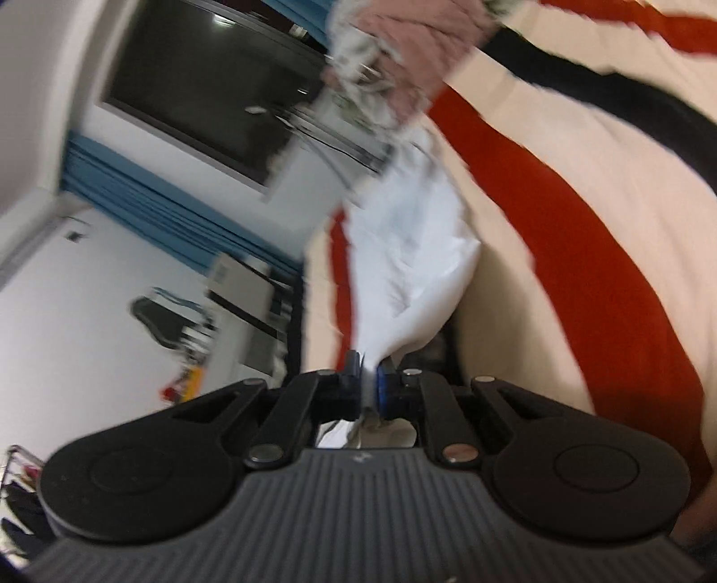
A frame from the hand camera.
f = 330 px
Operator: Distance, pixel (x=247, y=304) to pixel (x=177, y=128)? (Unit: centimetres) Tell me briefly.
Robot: The actual distance between pixel (x=247, y=304) and pixel (x=177, y=128) is close to 131.8 cm.
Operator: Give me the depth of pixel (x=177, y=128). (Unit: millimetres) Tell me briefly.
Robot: From the lens, pixel (x=177, y=128) is about 1783 mm away.
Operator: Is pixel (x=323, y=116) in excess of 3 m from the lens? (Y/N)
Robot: N.
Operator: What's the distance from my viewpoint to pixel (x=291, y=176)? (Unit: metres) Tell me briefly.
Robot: In camera coordinates, pixel (x=291, y=176) has a depth of 1.969 m.
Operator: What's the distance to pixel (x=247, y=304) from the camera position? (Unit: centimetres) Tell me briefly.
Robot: The distance between the lens and pixel (x=247, y=304) is 156.7 cm.
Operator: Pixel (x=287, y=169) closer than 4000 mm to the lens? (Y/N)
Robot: Y.
